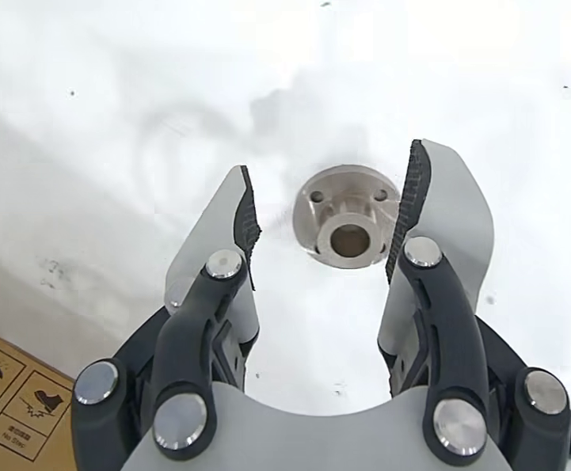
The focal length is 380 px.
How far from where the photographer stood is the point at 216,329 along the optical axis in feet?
0.270

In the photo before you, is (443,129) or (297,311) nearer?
(443,129)

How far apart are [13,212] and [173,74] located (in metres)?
0.125

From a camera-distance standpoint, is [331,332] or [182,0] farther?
[331,332]

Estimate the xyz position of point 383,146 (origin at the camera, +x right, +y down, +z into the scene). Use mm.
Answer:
(42, -40, 165)

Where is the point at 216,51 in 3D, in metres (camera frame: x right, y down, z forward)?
(-0.031, -0.077, 0.154)

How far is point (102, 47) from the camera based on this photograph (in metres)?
0.160

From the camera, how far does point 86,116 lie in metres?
0.180

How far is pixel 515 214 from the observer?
0.570ft

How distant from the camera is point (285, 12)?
0.458 ft

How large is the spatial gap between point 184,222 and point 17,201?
8.9 centimetres

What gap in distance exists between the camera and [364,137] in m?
0.164

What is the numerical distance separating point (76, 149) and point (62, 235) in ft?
0.181

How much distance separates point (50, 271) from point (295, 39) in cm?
19.4

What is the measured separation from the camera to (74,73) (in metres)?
0.169

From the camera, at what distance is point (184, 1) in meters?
0.144

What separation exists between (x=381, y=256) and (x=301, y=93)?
0.276ft

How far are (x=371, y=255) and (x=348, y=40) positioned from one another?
96mm

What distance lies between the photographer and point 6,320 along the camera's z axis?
0.268 m

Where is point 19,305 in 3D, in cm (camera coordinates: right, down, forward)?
(-16.3, 4.2, 25.9)

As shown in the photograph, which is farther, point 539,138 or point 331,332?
point 331,332
